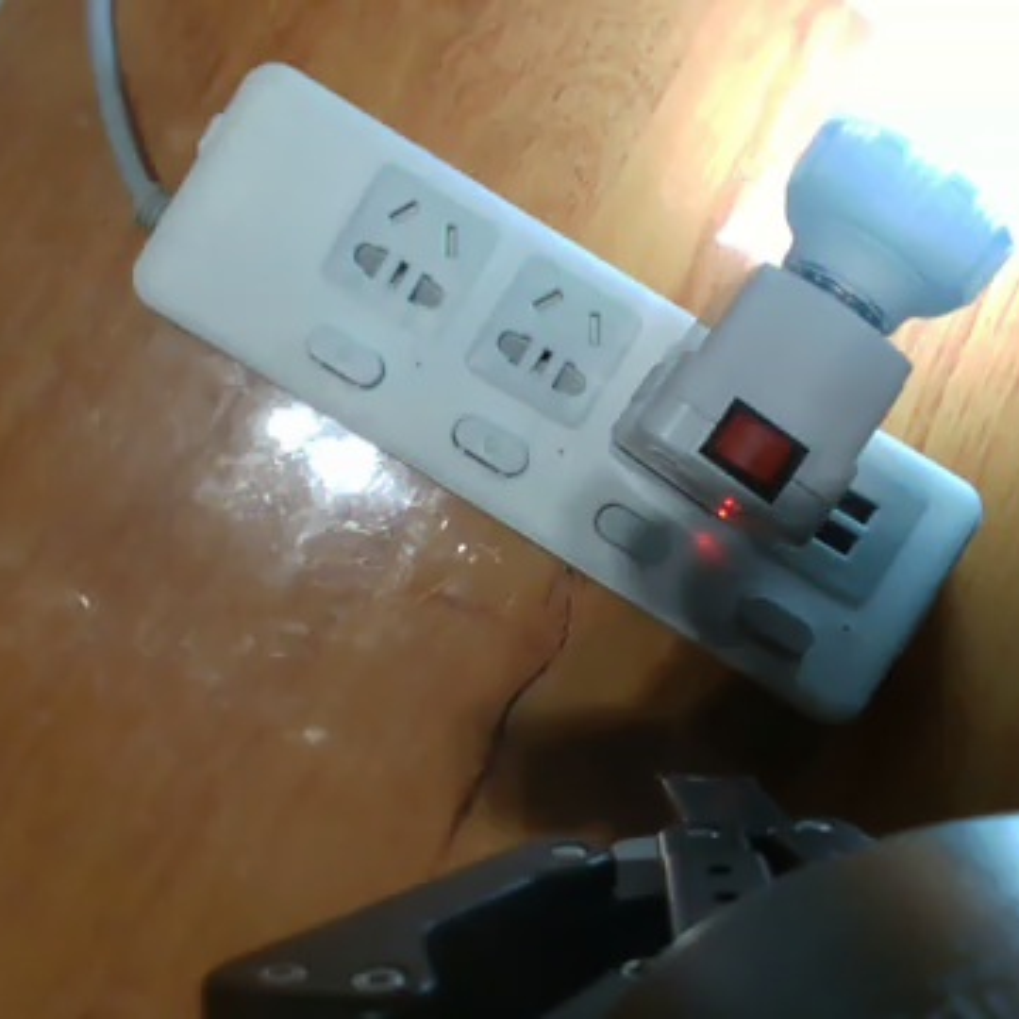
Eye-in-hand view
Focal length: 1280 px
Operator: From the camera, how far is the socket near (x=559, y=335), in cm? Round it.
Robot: 33
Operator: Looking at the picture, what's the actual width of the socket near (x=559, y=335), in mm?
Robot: 34
